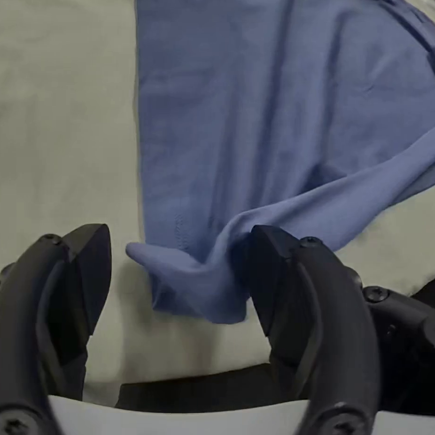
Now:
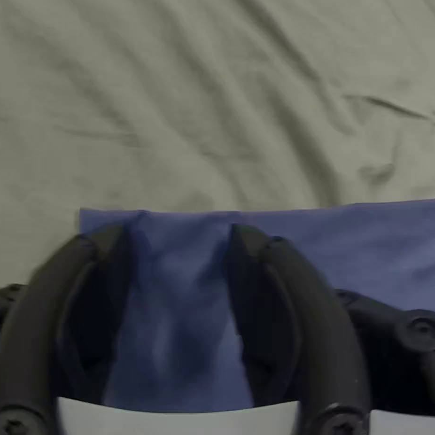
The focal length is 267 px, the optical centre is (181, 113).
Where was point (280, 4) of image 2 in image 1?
out of view
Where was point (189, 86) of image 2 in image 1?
out of view
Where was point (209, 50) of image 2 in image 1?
out of view
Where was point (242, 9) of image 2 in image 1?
out of view
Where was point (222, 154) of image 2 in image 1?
[183, 2]
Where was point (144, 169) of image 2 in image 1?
[148, 7]
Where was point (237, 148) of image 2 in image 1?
[190, 0]
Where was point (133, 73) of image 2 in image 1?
out of view
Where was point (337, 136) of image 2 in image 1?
out of view
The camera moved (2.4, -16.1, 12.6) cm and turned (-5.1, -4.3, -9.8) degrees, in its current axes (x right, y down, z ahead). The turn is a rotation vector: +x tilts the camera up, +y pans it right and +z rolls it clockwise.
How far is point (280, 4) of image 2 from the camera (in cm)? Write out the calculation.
In image 1: out of view, so can't triangulate
Depth by eye: about 21.9 cm
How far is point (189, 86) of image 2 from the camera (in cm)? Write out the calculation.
In image 1: out of view, so can't triangulate
Depth by eye: about 15.4 cm
